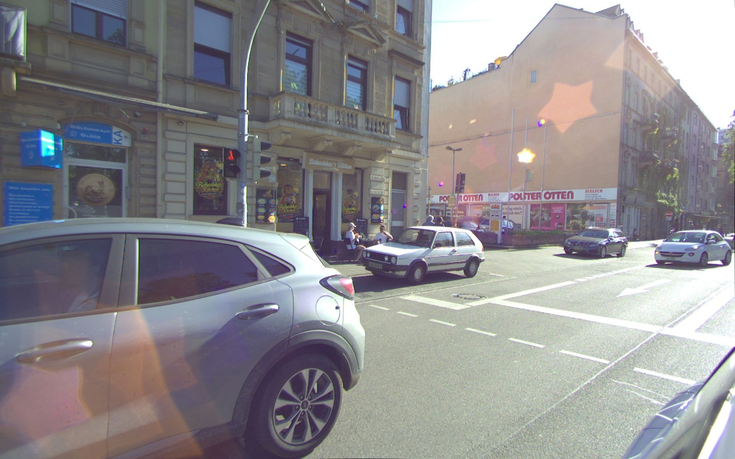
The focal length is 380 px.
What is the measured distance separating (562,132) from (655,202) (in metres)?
13.5

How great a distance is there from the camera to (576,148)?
1422 inches

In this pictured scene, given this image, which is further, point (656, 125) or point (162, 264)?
point (656, 125)

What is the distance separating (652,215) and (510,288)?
40982 mm

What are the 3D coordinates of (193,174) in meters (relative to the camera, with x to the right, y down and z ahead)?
(-4.55, -1.32, 10.23)

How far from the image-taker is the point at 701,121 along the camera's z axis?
2125 inches

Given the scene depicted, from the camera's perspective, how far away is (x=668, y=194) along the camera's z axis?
43.0m

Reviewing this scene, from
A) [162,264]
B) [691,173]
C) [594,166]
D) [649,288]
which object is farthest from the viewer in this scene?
[691,173]

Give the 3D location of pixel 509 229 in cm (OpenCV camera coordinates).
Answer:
(890, 27, 2298)

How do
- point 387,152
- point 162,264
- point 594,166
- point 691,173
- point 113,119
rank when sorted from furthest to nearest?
point 691,173, point 594,166, point 387,152, point 113,119, point 162,264

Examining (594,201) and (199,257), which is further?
(594,201)

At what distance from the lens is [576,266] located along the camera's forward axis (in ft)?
48.3

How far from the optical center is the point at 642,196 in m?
36.5

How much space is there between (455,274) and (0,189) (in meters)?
10.9

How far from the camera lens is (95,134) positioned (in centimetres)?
885

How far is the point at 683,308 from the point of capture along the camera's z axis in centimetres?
725

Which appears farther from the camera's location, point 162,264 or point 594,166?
point 594,166

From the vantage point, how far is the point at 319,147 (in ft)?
39.7

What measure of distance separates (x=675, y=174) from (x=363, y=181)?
1923 inches

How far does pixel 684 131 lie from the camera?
48.2 metres

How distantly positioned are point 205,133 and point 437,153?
4385 centimetres

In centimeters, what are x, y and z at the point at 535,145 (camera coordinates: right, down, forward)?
(1801, -799, 3950)

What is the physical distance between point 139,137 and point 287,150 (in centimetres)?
397
